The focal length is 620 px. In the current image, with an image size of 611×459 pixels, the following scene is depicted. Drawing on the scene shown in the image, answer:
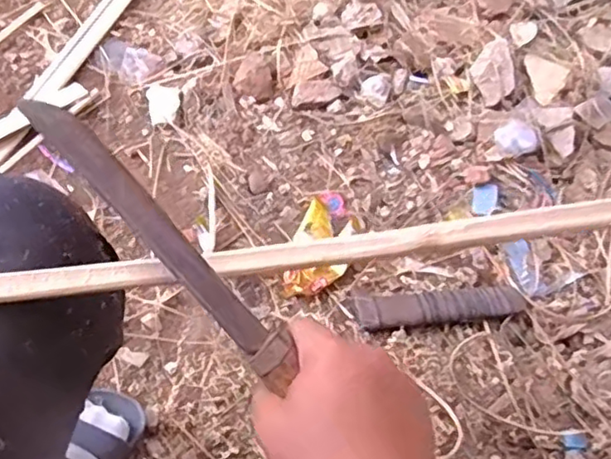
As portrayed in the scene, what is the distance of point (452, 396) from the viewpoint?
84.5 cm

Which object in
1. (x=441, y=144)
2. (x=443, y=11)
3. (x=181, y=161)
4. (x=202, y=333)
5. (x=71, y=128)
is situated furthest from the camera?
(x=443, y=11)

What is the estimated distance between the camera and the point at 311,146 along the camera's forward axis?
38.89 inches

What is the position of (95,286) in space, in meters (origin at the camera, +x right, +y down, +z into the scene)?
(-0.133, 0.036, 0.375)

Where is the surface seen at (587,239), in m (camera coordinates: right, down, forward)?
(0.411, 0.016, 0.980)

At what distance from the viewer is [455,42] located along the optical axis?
43.58 inches

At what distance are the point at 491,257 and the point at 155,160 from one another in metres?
0.519

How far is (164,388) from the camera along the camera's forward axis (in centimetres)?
75.8

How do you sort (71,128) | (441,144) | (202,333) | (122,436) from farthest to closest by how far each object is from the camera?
(441,144)
(202,333)
(122,436)
(71,128)

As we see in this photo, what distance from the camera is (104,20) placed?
1.046 m

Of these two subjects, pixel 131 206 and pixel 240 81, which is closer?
pixel 131 206

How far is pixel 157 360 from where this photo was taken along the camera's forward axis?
776mm

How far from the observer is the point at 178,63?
101.9 cm

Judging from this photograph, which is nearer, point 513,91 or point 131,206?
point 131,206

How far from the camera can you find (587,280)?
94.8 cm

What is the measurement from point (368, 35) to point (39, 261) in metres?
0.847

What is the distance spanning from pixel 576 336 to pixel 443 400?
0.214 meters

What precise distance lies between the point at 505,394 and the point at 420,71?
21.08 inches

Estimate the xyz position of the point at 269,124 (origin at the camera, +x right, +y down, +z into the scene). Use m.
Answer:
(-0.060, -0.166, 0.988)

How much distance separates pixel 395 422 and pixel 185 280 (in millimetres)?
150

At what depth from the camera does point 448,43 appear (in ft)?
3.630

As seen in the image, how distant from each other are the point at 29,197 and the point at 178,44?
2.291 ft

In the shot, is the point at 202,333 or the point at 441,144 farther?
the point at 441,144
